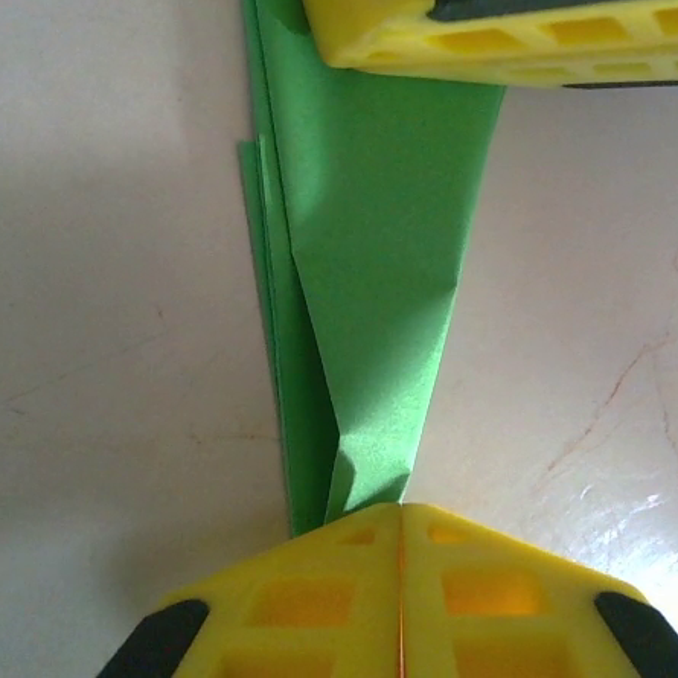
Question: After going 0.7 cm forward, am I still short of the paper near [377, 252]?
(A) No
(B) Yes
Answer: B

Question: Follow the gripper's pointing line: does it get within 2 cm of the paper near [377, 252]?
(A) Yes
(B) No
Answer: B

